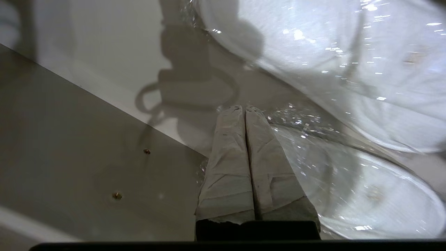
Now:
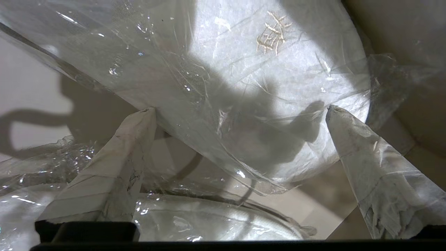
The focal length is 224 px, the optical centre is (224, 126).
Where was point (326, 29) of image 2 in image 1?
out of view
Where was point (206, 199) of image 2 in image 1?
[368, 154]
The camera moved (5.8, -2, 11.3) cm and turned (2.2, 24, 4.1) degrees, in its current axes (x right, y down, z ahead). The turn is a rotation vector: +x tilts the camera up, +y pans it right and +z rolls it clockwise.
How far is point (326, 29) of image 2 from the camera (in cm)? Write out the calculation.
In image 1: out of view, so can't triangulate
Depth by eye ≈ 12.9 cm
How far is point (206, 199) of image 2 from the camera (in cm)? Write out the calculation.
In image 1: (368, 154)
Lens distortion: small
Without the rotation = (368, 154) rotated by (-2.2, -24, -4.1) degrees = (260, 152)
Disparity in x = 260 - 206 = 54 px
Pixels from centre = 260 - 224 = 36 px
Depth = (focal length * move right - pixels from centre * move ahead) / disparity = (224 * 5.8 - 36 * 11.3) / 54 = (1299.2 - 406.8) / 54 = 892.4 / 54 = 16.5 cm
